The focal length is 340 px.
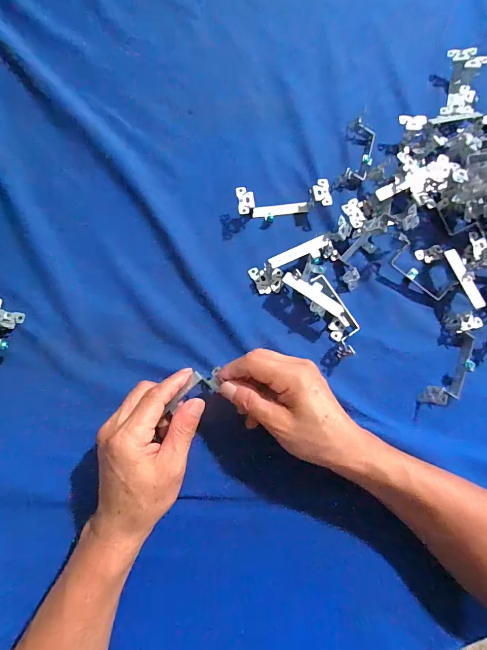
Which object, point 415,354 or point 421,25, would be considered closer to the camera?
point 415,354

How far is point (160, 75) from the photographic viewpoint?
17.91 inches

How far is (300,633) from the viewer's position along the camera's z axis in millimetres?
335

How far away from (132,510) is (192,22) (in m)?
0.61

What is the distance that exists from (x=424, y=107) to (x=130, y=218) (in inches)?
16.02

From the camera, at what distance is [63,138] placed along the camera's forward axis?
0.41m

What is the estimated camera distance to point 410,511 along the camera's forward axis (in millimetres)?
296

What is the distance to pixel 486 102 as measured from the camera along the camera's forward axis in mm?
457

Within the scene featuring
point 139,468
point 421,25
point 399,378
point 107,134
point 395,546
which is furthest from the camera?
point 421,25

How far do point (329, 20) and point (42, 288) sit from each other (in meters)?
0.53

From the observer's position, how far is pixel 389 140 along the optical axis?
439 mm

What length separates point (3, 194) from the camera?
0.40 metres

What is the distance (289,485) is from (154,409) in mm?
166

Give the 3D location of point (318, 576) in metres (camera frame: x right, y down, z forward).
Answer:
(0.075, 0.250, 0.340)

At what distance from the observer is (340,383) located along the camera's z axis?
0.36 metres

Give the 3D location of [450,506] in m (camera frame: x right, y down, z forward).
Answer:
(0.172, 0.150, 0.283)

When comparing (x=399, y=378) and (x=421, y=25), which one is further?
(x=421, y=25)

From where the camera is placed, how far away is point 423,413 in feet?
1.20

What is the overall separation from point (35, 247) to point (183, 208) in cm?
17.4

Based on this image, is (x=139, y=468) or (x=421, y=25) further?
(x=421, y=25)

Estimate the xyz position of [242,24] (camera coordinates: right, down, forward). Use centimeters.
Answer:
(-0.2, -43.0, 48.5)

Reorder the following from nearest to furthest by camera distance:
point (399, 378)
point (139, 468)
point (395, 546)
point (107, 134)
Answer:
point (139, 468)
point (395, 546)
point (399, 378)
point (107, 134)

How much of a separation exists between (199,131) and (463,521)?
1.623 feet
